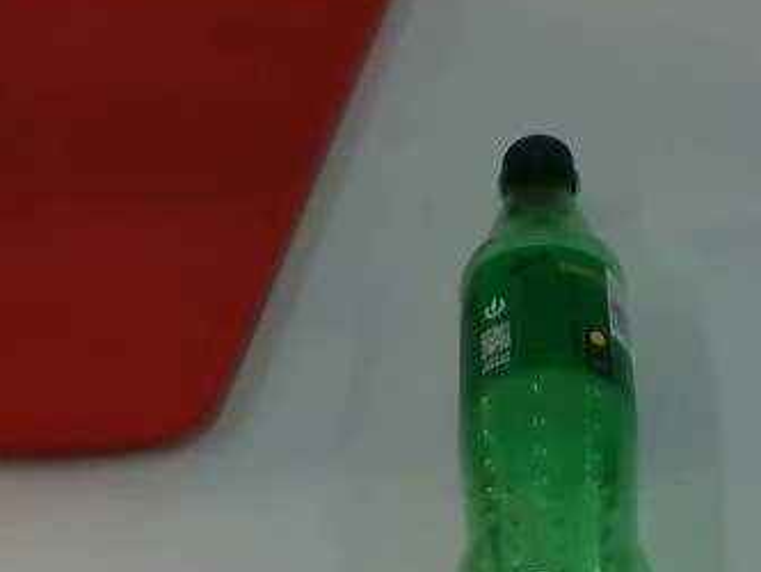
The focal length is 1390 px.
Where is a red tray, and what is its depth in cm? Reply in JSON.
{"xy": [23, 195], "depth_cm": 61.4}
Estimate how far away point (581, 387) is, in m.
0.444
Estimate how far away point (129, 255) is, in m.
0.584
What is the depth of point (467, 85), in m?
0.648
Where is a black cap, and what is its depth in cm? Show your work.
Pixel: (535, 161)
Opposite edges: (503, 164), (574, 164)
Size in the image = 574 - 503 = 71 px
Actual size ~ 2.8 cm
Distance = focal length * actual size / size in the image = 1390 * 2.8 / 71 = 54.8 cm
